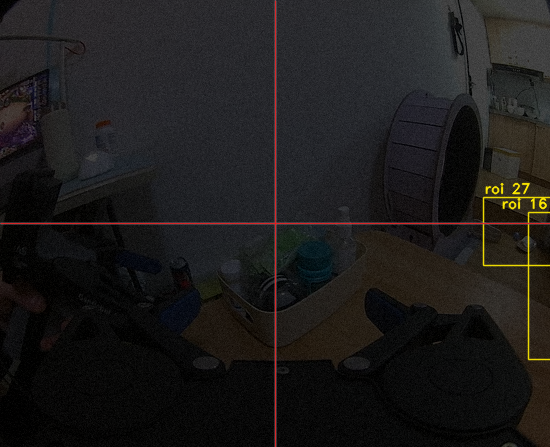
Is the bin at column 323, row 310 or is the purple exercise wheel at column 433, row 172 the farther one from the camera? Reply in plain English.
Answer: It's the purple exercise wheel.
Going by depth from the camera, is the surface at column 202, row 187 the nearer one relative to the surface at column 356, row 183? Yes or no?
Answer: Yes.
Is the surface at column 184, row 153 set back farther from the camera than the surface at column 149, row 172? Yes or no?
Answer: Yes.
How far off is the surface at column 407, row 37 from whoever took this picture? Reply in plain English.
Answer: Around 106.9cm.
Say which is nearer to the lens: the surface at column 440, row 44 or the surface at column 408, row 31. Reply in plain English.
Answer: It's the surface at column 408, row 31.
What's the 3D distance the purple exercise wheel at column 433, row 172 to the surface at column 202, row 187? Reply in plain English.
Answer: Close to 89.2cm.
